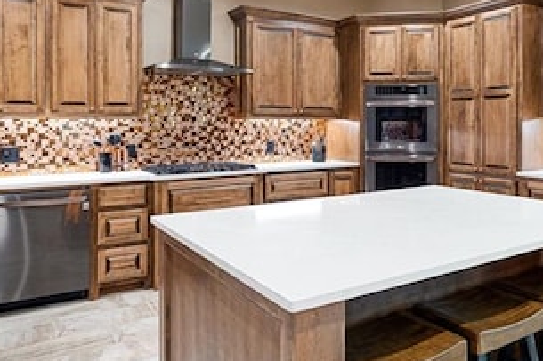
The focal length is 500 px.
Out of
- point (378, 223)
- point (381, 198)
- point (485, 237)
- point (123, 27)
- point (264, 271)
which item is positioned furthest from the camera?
point (123, 27)

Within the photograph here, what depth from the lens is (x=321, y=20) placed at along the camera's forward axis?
16.5 feet

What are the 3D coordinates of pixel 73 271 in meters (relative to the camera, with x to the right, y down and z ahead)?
(-1.39, 0.64, 4.00)

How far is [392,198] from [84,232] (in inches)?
94.5

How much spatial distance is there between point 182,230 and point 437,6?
4741mm

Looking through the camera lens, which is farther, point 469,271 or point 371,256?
point 469,271

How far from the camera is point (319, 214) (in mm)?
2251

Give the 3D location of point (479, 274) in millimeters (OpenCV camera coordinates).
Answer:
(924, 414, 2127)

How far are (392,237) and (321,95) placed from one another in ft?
11.6

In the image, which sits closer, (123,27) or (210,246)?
(210,246)

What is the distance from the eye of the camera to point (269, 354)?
4.82 ft

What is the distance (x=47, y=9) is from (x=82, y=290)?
6.91 feet

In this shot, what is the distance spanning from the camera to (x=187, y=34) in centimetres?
455

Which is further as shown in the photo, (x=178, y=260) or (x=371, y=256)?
(x=178, y=260)

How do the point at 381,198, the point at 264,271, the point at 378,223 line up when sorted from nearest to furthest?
1. the point at 264,271
2. the point at 378,223
3. the point at 381,198

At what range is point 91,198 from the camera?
13.0 feet

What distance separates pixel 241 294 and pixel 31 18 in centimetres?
321

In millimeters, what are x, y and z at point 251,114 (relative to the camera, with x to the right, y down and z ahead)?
(-158, -645, 4816)

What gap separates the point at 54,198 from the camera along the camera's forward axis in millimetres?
3841

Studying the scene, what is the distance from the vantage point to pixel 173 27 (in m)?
4.68

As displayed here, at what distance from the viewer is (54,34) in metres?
3.95

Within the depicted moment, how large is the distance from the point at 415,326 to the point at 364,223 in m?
0.48

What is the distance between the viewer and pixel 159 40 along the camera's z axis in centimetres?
464
